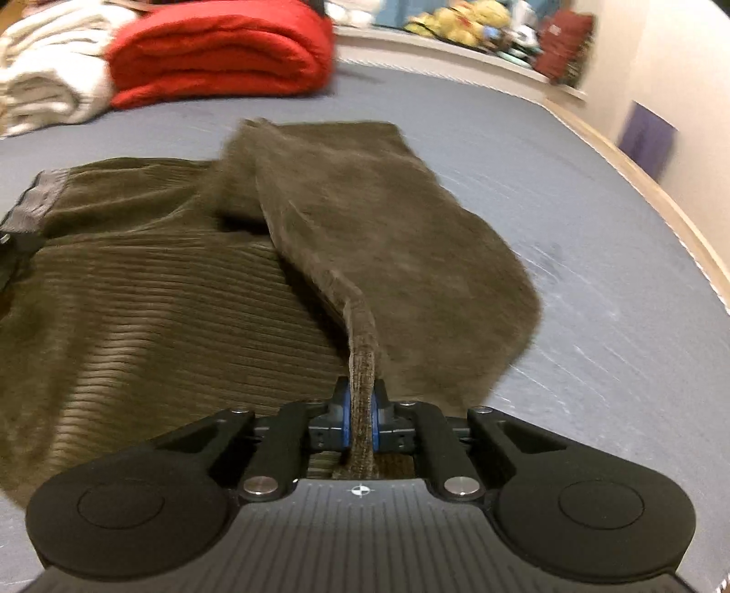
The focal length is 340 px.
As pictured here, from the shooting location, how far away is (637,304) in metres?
0.326

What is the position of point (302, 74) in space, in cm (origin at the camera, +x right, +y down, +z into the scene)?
(-13.4, -50.3, 59.3)

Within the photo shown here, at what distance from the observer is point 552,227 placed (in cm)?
40.0

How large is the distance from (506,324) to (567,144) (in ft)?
2.632

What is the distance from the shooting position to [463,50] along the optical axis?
0.936 m

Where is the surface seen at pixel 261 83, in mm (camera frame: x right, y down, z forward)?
(-230, -498, 606)

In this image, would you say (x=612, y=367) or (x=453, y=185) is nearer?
(x=612, y=367)

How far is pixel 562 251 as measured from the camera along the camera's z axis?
0.367 m

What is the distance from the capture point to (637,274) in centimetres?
37.0

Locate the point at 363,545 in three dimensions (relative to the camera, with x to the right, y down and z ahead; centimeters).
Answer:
(0.0, 3.7, 4.4)

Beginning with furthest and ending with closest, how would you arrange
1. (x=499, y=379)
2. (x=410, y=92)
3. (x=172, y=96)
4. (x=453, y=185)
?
(x=410, y=92), (x=172, y=96), (x=453, y=185), (x=499, y=379)

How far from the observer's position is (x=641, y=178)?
623 millimetres

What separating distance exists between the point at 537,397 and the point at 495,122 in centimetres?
73.4

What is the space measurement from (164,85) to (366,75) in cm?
58.6

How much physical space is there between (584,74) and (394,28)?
33.41 inches

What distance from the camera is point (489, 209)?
0.401 meters

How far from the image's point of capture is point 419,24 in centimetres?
106.2

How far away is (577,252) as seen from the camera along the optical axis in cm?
37.3

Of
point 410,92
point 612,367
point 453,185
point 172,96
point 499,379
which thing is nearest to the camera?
point 499,379

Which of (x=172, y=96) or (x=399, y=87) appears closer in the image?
(x=172, y=96)

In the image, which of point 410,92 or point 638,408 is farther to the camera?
point 410,92

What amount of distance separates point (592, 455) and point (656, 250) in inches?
24.32

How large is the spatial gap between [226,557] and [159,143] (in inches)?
24.06
